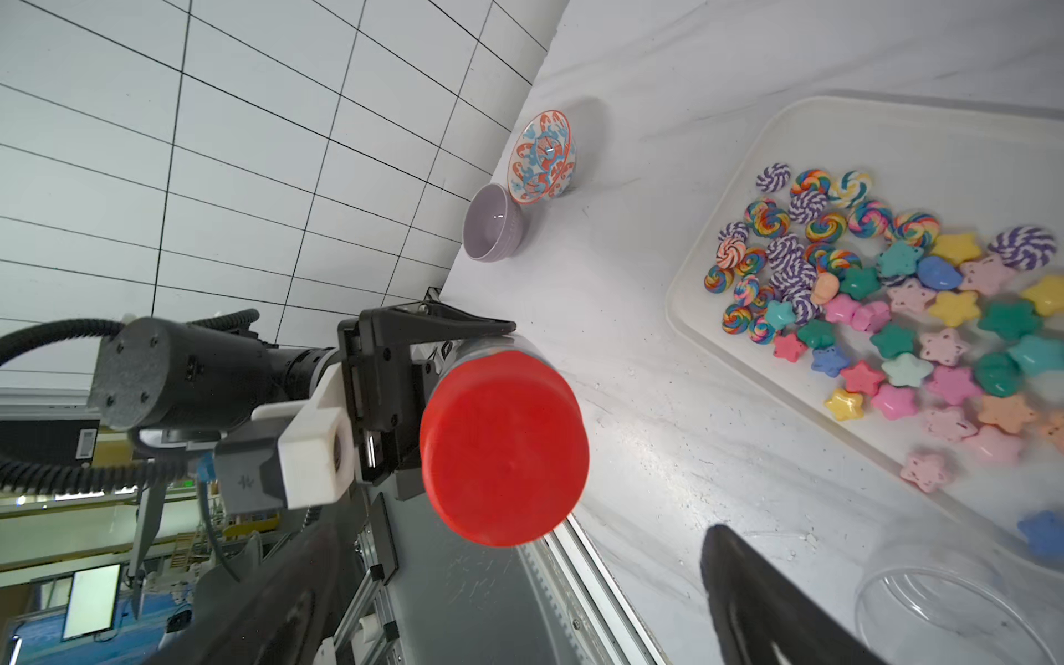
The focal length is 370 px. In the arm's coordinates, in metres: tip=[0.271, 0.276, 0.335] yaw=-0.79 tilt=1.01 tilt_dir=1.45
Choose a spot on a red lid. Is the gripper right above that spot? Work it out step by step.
Red lid: at (504, 437)
Going straight down, the gripper lands at: (784, 475)
Offset right in the image ≈ -0.029 m
Offset up in the image ≈ 0.026 m
Image right, in the arm's axes = (cos(yaw), sin(yaw)) = (cos(-0.79), sin(-0.79)) = (0.704, -0.710)
Image up, in the arm's axes = (-sin(yaw), cos(yaw)) = (0.710, 0.704)
Move = offset right × image right + offset up × image up = -0.029 × (0.704, -0.710) + 0.026 × (0.710, 0.704) = (-0.002, 0.039) m
Target = tip + move = (0.271, 0.276) + (-0.002, 0.039) = (0.269, 0.315) m
Distance to move = √((-0.002)² + 0.039²) = 0.039 m
Lined up (within 0.02 m)? 0.039 ≥ 0.02, so no
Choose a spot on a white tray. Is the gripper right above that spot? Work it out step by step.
White tray: at (870, 134)
Going straight down, the gripper lands at: (784, 475)
Offset right in the image ≈ 0.098 m
Offset up in the image ≈ 0.247 m
Image right, in the arm's axes = (cos(yaw), sin(yaw)) = (cos(-0.79), sin(-0.79)) = (0.704, -0.710)
Image up, in the arm's axes = (-sin(yaw), cos(yaw)) = (0.710, 0.704)
Move = offset right × image right + offset up × image up = 0.098 × (0.704, -0.710) + 0.247 × (0.710, 0.704) = (0.244, 0.104) m
Target = tip + move = (0.271, 0.276) + (0.244, 0.104) = (0.515, 0.380) m
Distance to move = √(0.244² + 0.104²) = 0.265 m
Lined up (within 0.02 m)? 0.265 ≥ 0.02, so no
